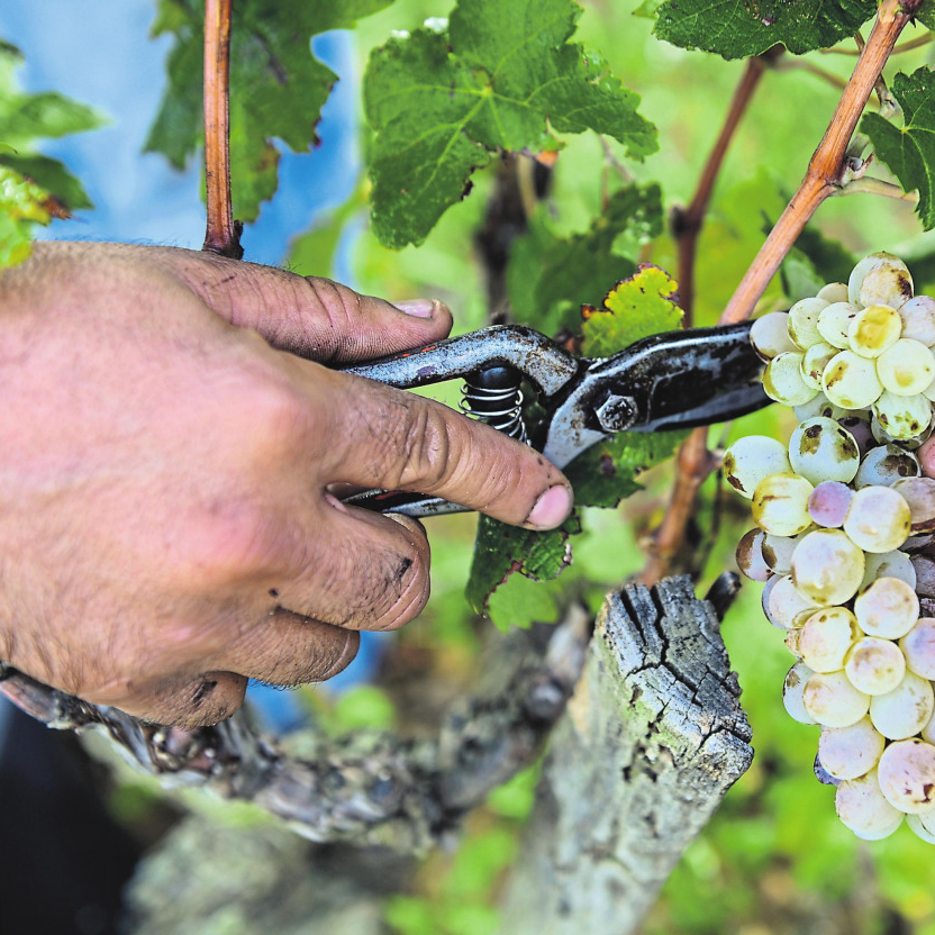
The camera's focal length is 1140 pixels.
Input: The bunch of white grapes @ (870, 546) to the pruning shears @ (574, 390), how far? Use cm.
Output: 8.7 cm
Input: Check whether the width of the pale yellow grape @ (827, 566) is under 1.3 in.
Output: Yes
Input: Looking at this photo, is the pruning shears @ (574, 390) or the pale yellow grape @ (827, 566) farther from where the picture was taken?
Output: The pruning shears
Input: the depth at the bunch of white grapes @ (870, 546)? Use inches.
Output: 9.8 in
